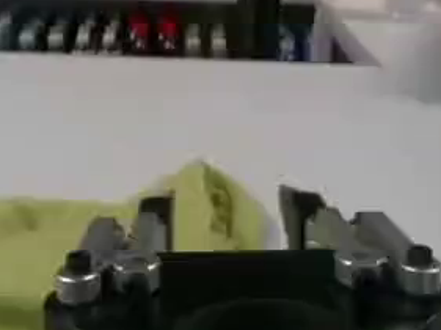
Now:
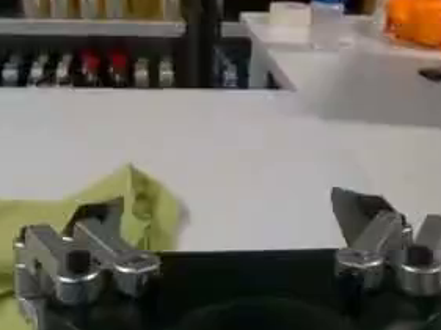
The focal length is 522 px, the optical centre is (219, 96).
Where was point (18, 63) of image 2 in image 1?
[63, 27]
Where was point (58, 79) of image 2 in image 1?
[106, 45]
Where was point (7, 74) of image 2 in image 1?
[52, 39]
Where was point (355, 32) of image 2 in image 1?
[435, 0]
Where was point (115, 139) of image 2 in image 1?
[174, 119]
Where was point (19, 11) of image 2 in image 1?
out of view
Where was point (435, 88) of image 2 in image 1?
out of view
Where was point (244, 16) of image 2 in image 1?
out of view
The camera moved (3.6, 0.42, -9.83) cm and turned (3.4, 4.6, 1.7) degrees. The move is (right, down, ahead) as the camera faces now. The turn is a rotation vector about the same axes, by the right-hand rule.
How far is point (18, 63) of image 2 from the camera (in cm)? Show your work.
Match in image 1: (63, 27)
Lens distortion: small
Corrected for the turn = (63, 27) rotated by (-3.4, -4.6, -1.7) degrees = (16, 62)
Parallax in x = 16 - 18 = -2 px, too small to triangulate
Depth by eye ≈ 148.6 cm
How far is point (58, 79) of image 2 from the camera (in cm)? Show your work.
Match in image 1: (106, 45)
Lens distortion: small
Corrected for the turn = (106, 45) rotated by (-3.4, -4.6, -1.7) degrees = (61, 79)
Parallax in x = 61 - 58 = 3 px, too small to triangulate
Depth by eye ≈ 141.7 cm
